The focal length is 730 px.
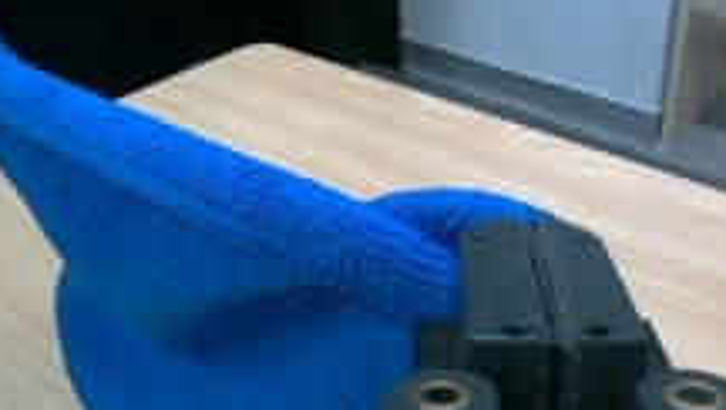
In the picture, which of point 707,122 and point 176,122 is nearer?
point 176,122

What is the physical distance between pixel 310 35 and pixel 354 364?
1.615m

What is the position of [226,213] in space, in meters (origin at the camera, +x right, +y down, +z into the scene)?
(-0.023, 0.002, 0.132)

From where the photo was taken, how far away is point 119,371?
232 millimetres

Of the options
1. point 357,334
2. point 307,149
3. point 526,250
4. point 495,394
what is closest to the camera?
point 495,394

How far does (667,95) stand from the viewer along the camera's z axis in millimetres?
1524

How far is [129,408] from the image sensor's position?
238 mm

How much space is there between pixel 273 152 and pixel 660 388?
499 mm

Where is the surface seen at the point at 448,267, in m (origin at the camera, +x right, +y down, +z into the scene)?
(0.013, 0.009, 0.109)

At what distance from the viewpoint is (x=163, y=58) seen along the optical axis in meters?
1.504

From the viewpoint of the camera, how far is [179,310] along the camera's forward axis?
0.188m

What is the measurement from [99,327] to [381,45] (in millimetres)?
1650

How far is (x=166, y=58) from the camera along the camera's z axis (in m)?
1.513

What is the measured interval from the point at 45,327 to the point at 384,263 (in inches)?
14.27

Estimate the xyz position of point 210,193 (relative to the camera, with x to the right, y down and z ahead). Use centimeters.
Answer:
(-2.7, -0.2, 13.6)

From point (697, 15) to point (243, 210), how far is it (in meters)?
1.553

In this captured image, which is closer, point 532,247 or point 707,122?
point 532,247

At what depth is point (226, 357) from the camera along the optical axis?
19.0 cm

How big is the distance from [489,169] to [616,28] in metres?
1.183

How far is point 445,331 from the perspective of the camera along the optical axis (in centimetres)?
8.9

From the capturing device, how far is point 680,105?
61.03 inches

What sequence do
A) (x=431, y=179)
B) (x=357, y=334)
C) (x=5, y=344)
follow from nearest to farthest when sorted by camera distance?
(x=357, y=334), (x=5, y=344), (x=431, y=179)

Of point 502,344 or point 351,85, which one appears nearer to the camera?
point 502,344
